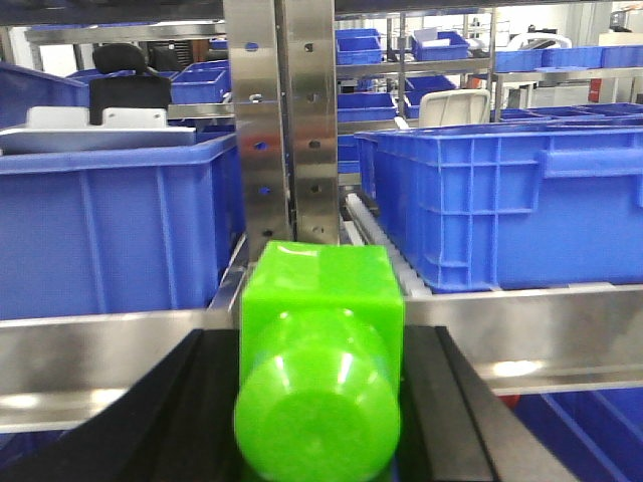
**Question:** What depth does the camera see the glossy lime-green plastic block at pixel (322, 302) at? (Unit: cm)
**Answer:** 9.3 cm

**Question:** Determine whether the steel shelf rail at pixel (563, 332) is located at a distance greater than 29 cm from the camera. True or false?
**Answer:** true

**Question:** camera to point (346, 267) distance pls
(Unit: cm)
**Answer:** 10.8 cm

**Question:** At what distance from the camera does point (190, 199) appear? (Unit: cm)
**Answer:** 43.4 cm

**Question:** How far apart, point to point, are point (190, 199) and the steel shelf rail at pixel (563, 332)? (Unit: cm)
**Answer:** 35.5 cm

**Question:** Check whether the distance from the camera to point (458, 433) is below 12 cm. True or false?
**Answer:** true

